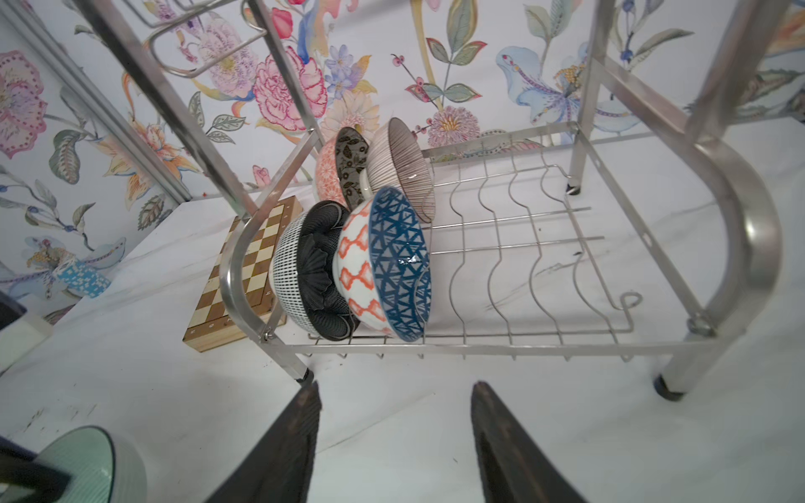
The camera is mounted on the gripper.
| three-part end effector move to the pale mint green bowl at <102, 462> | left: 22 centimetres, down: 16 centimetres and forward: 6 centimetres |
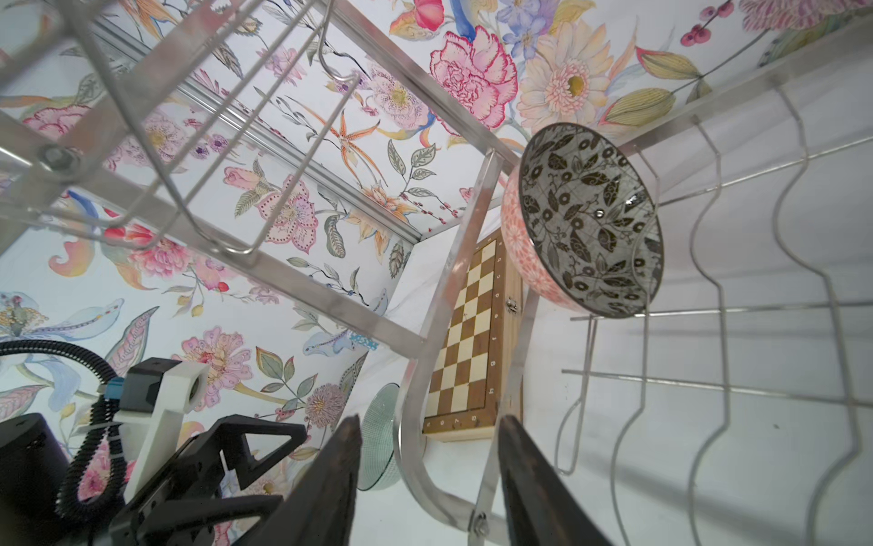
| three-part end effector move to the floral bowl at <580, 224> | right: 12 centimetres, up: 0 centimetres and forward: 16 centimetres |
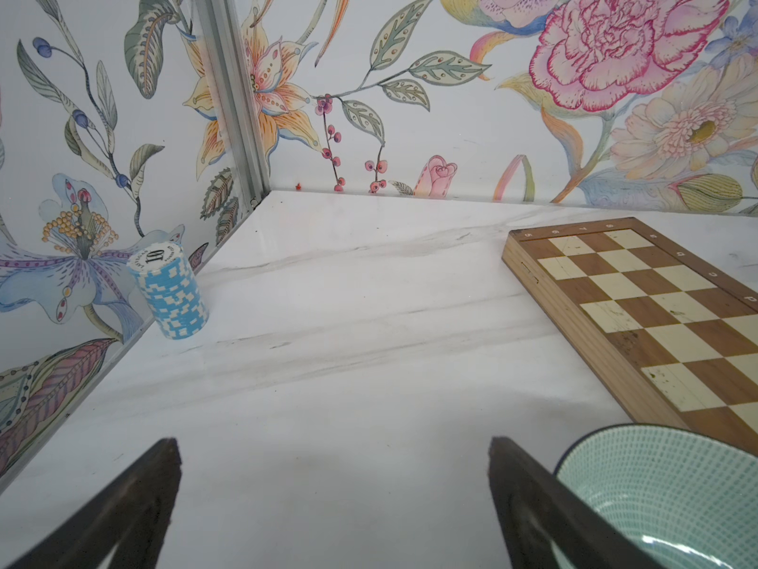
| three-part end effector move to the mint green bowl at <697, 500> | right: 15 centimetres, down: 5 centimetres and forward: 1 centimetre |
